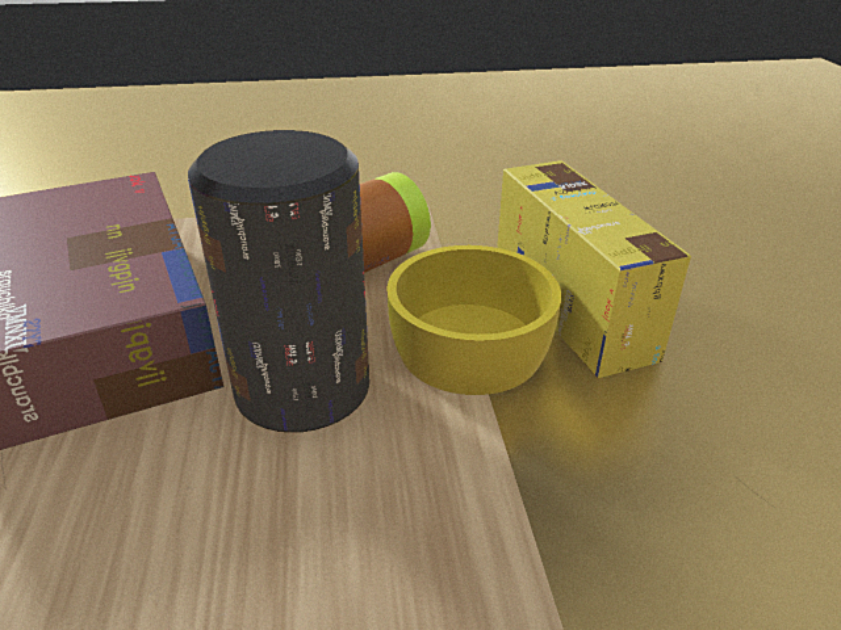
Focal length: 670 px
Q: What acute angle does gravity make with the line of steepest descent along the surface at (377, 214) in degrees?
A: 42 deg
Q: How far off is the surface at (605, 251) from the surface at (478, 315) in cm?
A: 8.8 centimeters
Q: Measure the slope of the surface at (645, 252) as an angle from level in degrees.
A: 0 deg
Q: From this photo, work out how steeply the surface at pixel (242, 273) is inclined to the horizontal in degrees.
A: 90 deg
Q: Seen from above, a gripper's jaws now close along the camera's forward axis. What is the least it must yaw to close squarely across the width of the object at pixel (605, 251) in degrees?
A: 70 deg
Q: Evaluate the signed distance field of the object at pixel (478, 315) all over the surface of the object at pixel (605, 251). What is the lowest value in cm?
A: 0.7 centimeters
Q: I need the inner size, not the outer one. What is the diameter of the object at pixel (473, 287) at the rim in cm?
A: 7.8 centimeters
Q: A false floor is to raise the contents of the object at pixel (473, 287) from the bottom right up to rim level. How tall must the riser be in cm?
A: 3.4 centimeters
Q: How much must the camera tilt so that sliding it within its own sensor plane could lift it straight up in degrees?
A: 35 deg
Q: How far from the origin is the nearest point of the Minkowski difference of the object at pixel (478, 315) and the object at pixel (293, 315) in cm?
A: 1.5 centimeters
